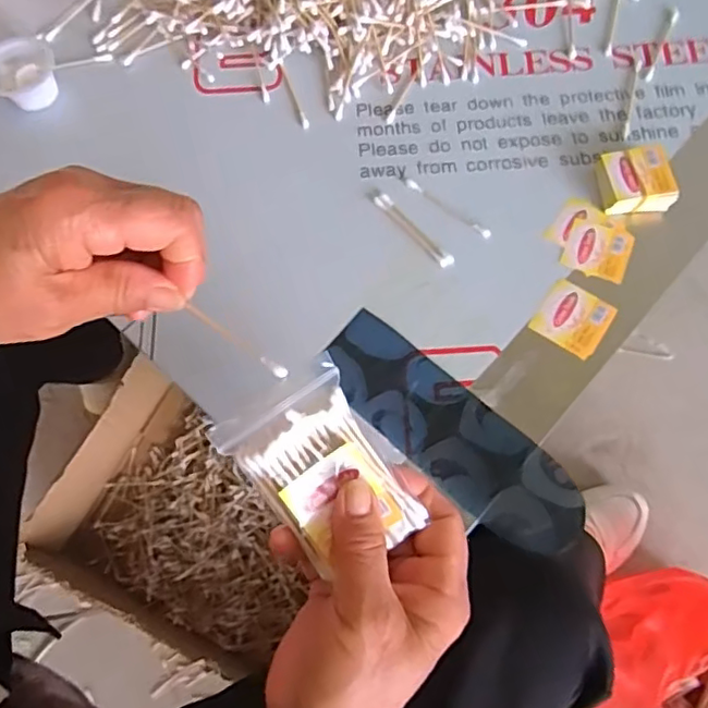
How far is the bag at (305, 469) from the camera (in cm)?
28.4
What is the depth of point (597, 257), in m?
0.440
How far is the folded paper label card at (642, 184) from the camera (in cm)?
44.9
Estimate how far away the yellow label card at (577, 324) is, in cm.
42.8
